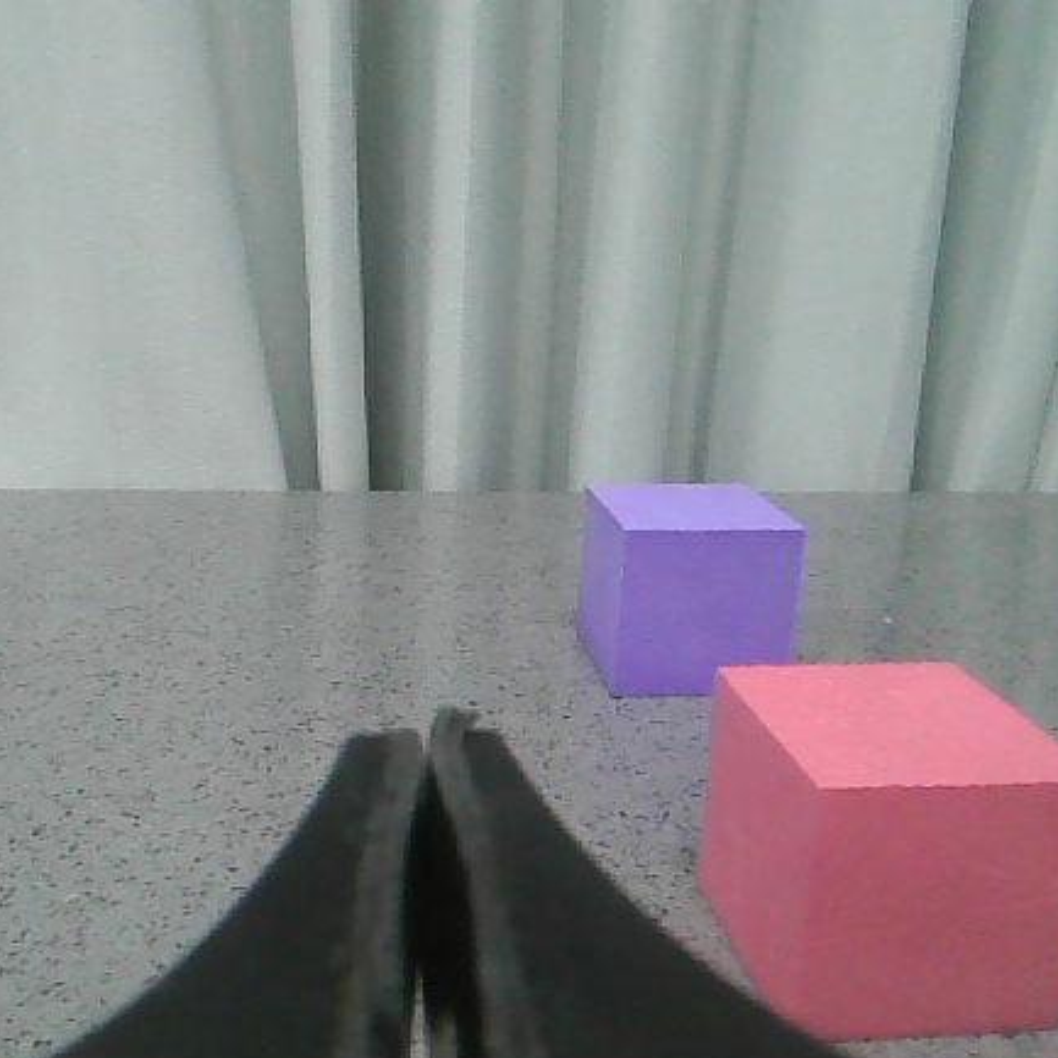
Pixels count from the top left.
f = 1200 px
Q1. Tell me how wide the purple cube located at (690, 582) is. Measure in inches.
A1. Just about 3.2 inches.

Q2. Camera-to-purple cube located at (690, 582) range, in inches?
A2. 15.7 inches or so.

